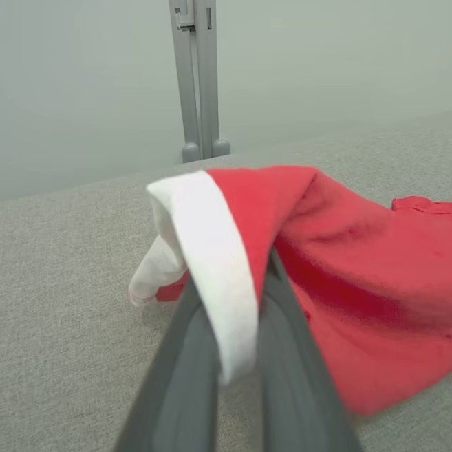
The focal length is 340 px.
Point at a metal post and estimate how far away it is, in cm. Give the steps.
Pixel: (204, 63)
Opposite edges: (176, 68), (216, 64)
Apparent span = sqrt((216 - 176)^2 + (68 - 64)^2) = 40 px
Physical span ≈ 7.8 cm
Depth = focal length * physical span / apparent span = 340 * 7.8 / 40 = 66.3 cm
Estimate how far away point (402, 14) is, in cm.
71.6
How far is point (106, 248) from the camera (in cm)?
31.2
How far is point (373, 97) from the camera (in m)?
0.83
